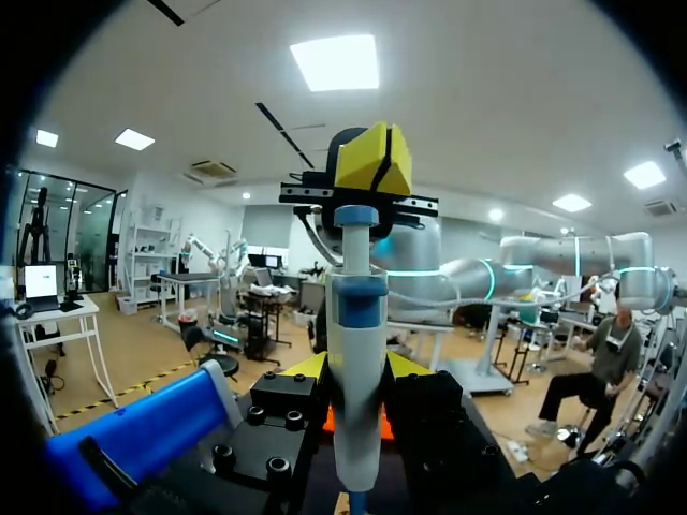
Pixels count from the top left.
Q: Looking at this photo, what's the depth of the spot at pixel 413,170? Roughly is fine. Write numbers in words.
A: three hundred twelve centimetres
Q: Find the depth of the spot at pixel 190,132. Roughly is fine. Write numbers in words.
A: one hundred ninety centimetres
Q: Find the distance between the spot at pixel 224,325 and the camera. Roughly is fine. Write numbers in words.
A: two hundred twenty-six centimetres
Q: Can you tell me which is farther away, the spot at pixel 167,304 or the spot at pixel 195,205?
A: the spot at pixel 195,205
